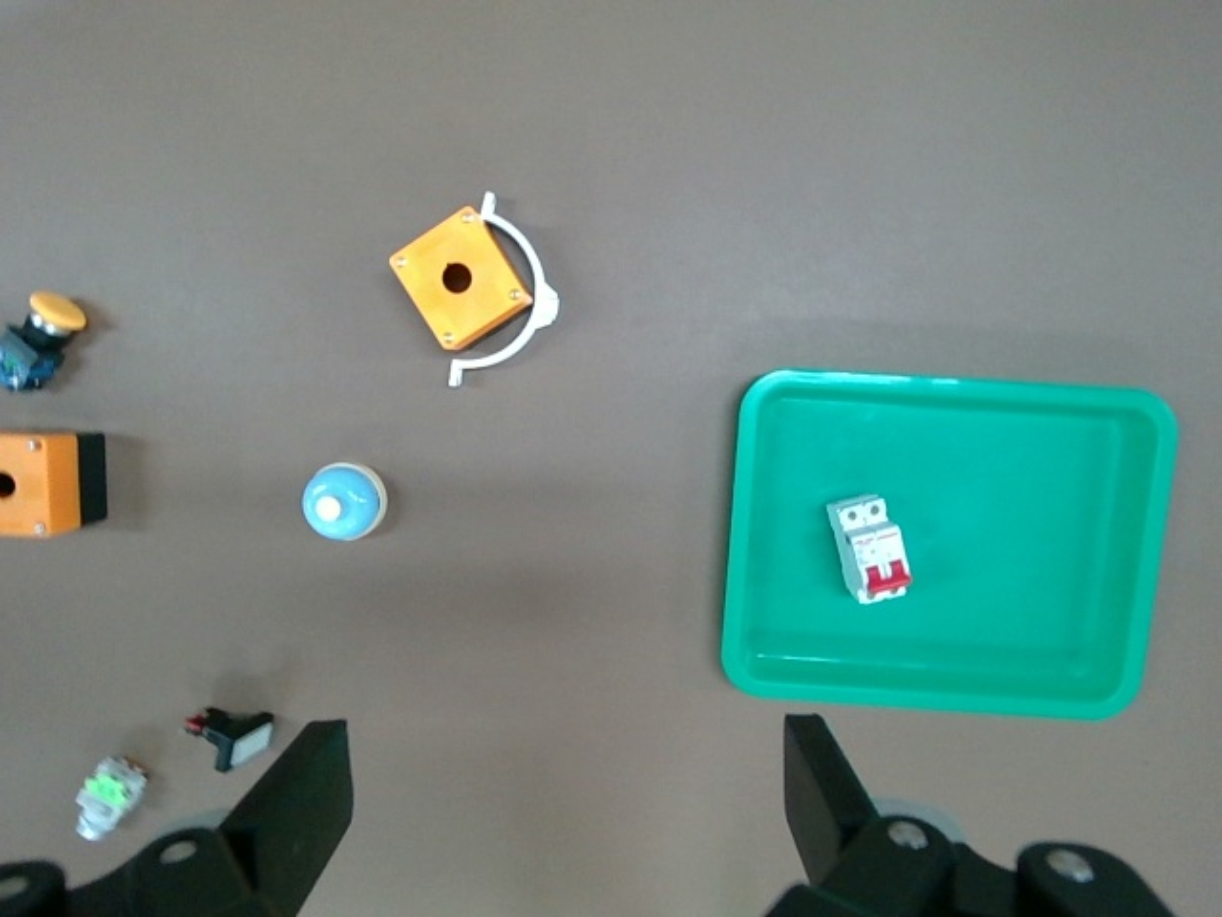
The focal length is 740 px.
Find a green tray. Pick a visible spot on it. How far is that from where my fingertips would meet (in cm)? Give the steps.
Where the fingertips would meet: pixel (566, 730), depth ≈ 16.4 cm
Green tray: pixel (1024, 491), depth ≈ 59.2 cm
Ahead = object depth - fingertip depth = 59.2 - 16.4 = 42.8 cm
Right of the fingertips ≈ 34.1 cm
Down from the fingertips ≈ -3.5 cm
Straight-line distance = √(ahead² + right² + down²) = √(42.8² + 34.1² + (-3.5)²) = 54.8 cm
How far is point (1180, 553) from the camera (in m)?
0.594
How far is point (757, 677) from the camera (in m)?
0.597
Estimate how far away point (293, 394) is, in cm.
60.9
